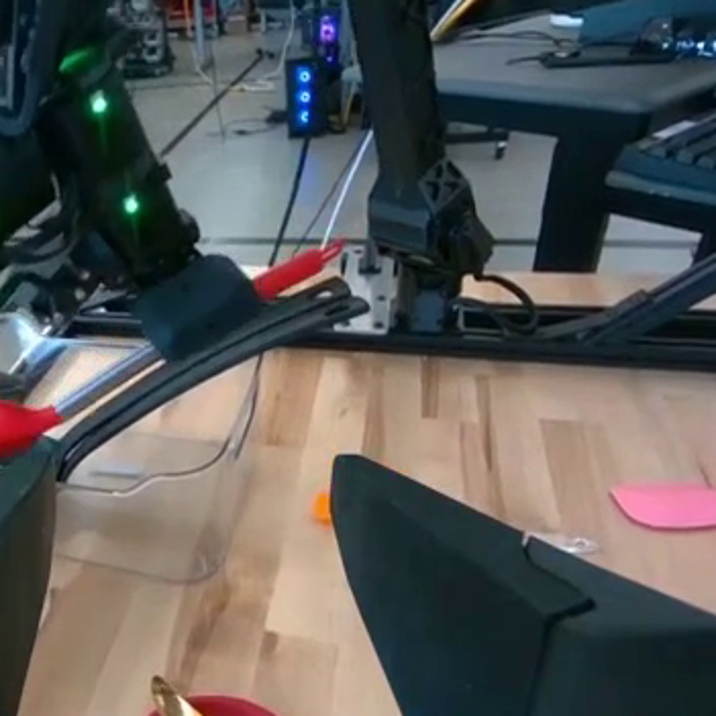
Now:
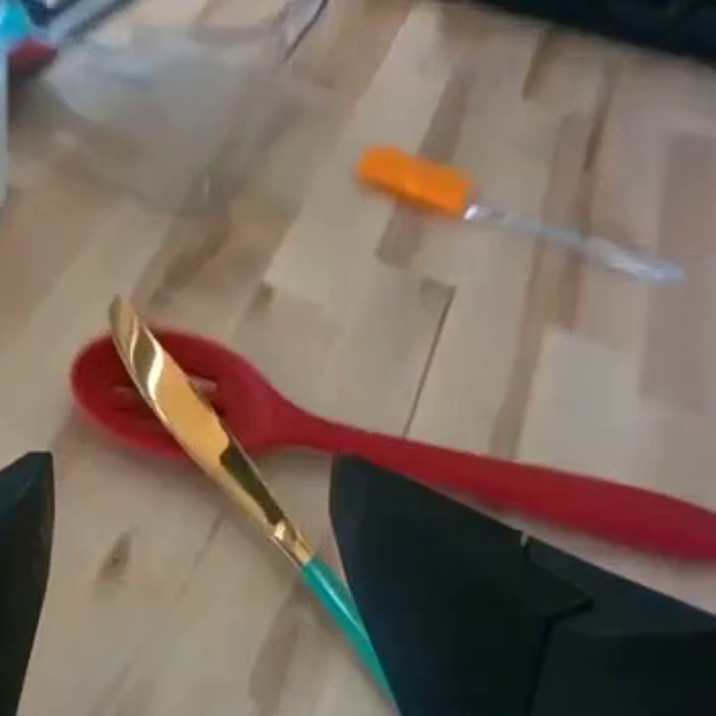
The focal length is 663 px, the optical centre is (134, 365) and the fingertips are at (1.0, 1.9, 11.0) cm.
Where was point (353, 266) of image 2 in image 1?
[333, 599]
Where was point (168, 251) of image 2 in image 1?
[185, 621]
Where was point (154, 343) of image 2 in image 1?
[192, 714]
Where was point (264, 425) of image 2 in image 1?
out of view
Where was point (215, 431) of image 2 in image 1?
out of view
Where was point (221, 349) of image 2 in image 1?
[245, 706]
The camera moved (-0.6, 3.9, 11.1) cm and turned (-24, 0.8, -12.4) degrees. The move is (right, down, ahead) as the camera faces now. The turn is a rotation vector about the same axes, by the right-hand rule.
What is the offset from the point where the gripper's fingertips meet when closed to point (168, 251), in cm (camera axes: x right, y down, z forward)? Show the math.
In image 1: (185, 621)
Lens distortion: small
With the camera's turn undone = (185, 621) rotated by (24, -0.8, 12.4) degrees = (149, 337)
Disparity in y = 337 - 251 = 86 px
Pixels from centre = 337 - 365 = -28 px
Depth = (focal length × move down - pixels from centre × move ahead) / disparity = (663 × 3.9 - (-28) × 11.1) / 86 = (2585.7 - (-310.8)) / 86 = 2896.5 / 86 = 33.7 cm
Right of the camera = (x - centre x) × depth / focal length = (168 - 134) × 33.7 / 663 = 1.7 cm
Down from the camera = (y - centre y) × depth / focal length = (251 - 365) × 33.7 / 663 = -5.8 cm
Offset = (right, down, depth) - fingertips = (1.7, -5.8, 33.7) - (1.0, 1.9, 11.0) = (0.7, -7.7, 22.7) cm
Would closing now pinch that exact spot? no
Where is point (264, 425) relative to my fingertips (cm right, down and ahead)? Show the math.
In image 1: out of view, so can't triangulate
Depth ≈ 26.5 cm
Right of the camera = (x - centre x) × depth / focal length = (264 - 134) × 26.5 / 663 = 5.2 cm
Down from the camera = (y - centre y) × depth / focal length = (425 - 365) × 26.5 / 663 = 2.4 cm
Offset = (right, down, depth) - fingertips = (5.2, 2.4, 26.5) - (1.0, 1.9, 11.0) = (4.2, 0.5, 15.5) cm
Would closing now pinch that exact spot? no
